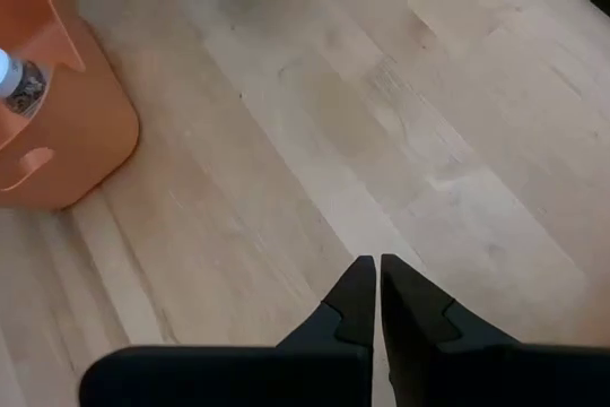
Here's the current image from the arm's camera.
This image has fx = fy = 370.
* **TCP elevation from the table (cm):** 21
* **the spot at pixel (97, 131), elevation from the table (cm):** 6
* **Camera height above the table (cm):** 32
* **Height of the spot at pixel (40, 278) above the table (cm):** 0
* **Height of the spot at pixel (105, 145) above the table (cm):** 4
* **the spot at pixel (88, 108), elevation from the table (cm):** 8
